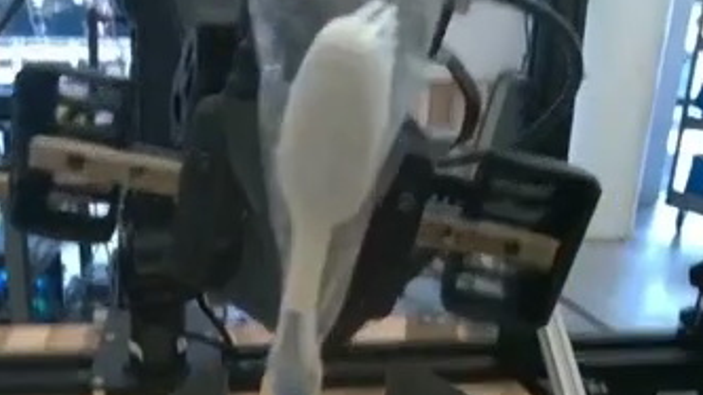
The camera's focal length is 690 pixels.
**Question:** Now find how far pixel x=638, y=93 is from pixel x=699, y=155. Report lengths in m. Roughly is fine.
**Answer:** 0.5 meters

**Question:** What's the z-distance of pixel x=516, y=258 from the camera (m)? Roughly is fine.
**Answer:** 0.2 meters

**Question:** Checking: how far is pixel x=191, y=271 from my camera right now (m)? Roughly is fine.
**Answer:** 0.2 meters

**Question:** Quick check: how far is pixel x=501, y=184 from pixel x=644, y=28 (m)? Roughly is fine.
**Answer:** 4.4 meters

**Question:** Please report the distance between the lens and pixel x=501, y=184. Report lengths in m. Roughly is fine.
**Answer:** 0.2 meters

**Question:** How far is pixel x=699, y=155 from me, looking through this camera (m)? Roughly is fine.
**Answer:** 4.3 meters

